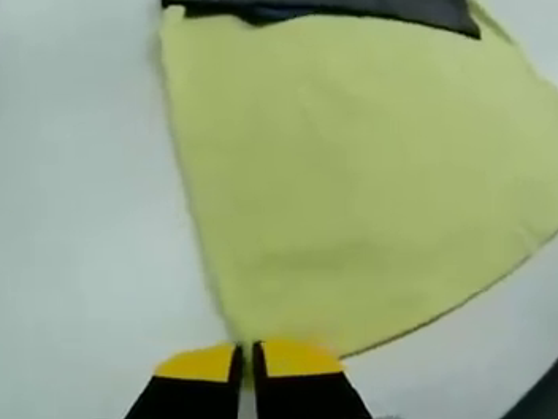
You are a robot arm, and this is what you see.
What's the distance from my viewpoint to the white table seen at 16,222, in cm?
Approx. 13.1 centimeters.

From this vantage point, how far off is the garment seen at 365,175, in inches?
Approx. 6.5 inches.

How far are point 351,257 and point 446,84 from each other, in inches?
Approx. 6.1 inches.

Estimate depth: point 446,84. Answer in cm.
Approx. 20.9 centimeters.

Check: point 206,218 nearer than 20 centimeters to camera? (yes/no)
Yes.

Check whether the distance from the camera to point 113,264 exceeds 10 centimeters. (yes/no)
Yes.

